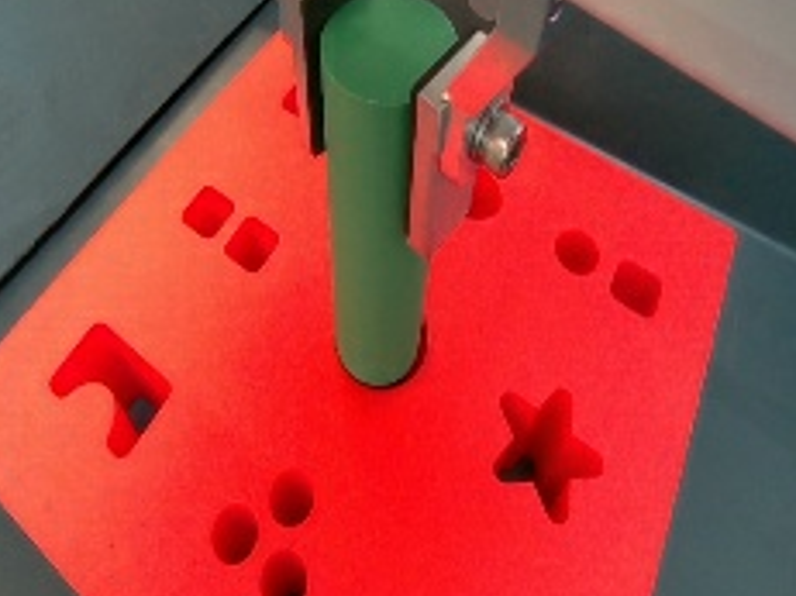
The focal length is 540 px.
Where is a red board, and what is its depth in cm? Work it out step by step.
Pixel: (177, 425)
Edge pixels: (29, 316), (670, 515)
Size in pixels = sqrt((670 - 29)**2 + (515 - 316)**2) = 671 px
Real size ~ 23.9 cm
Depth = focal length * real size / size in pixels = 540 * 23.9 / 671 = 19.2 cm
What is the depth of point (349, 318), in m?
0.173
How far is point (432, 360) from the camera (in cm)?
20.0
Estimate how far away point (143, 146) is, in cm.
31.9
